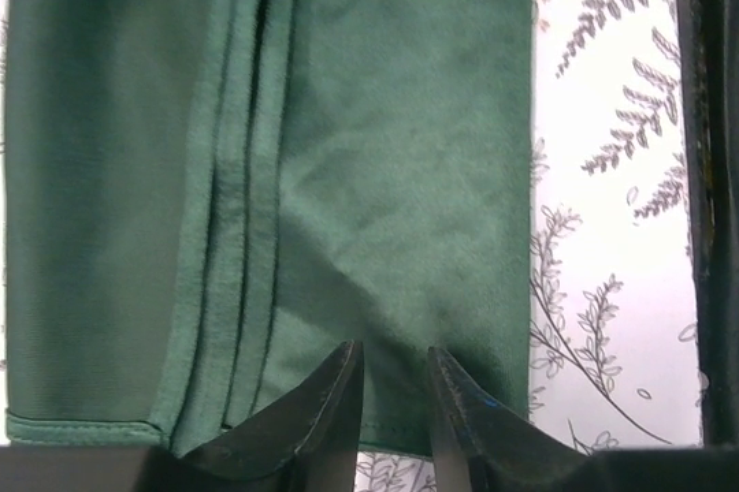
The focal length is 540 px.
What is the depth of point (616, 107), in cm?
15.3
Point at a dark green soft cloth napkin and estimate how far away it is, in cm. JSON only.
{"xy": [267, 157], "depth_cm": 16.1}
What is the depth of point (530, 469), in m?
0.07
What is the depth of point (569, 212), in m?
0.16
